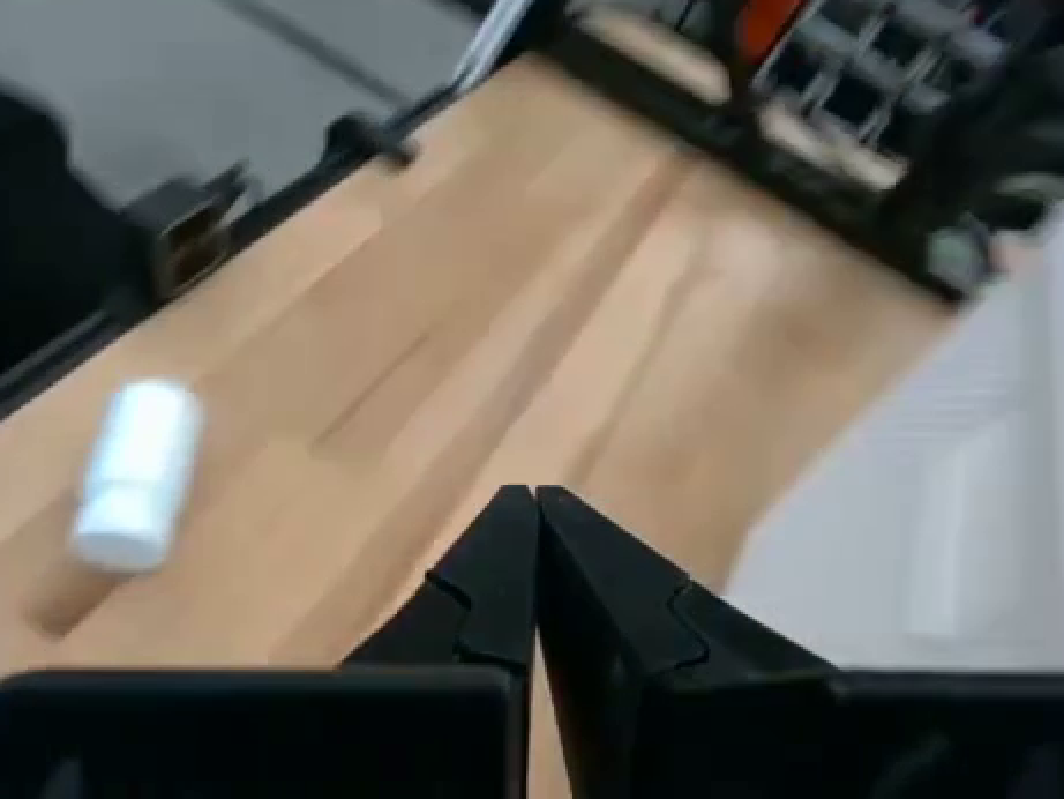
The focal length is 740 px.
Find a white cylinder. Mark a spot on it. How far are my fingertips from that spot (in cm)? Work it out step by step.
Where the fingertips would meet: pixel (529, 513), depth ≈ 10.9 cm
White cylinder: pixel (141, 465), depth ≈ 29.6 cm
Forward = object depth − fingertip depth = 29.6 − 10.9 = 18.7 cm
Right of the fingertips ≈ -13.7 cm
Down from the fingertips ≈ 1.3 cm
Distance = √(forward² + right² + down²) = √(18.7² + (-13.7)² + 1.3²) = 23.2 cm
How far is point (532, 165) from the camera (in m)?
0.540
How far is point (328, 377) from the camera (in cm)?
38.2
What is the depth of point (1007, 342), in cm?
22.7
